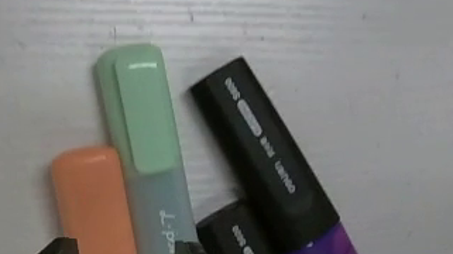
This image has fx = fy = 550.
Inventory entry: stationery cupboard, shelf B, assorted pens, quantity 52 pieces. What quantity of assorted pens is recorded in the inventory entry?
The inventory entry records a quantity of 52 pieces.
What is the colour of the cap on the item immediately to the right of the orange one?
Light green
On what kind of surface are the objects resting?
The objects are resting on a pale surface with a faint grain-like texture.
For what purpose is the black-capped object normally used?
Marking or highlighting text
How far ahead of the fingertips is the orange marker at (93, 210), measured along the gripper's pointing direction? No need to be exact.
34 millimeters
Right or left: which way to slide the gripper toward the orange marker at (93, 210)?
left
